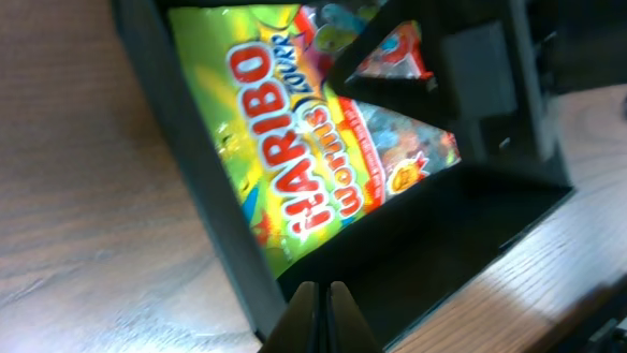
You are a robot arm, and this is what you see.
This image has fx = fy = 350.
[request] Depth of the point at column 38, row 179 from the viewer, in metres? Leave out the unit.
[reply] 0.158
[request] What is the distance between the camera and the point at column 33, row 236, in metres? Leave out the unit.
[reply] 0.156
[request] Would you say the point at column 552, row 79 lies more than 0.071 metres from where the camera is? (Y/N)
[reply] Y
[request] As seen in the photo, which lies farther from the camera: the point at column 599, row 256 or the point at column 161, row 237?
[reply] point at column 599, row 256
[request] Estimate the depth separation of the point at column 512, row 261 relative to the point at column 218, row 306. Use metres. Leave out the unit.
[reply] 0.112
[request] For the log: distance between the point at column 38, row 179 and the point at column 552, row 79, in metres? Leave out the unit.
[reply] 0.210
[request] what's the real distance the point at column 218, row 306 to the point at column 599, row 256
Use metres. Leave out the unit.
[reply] 0.402
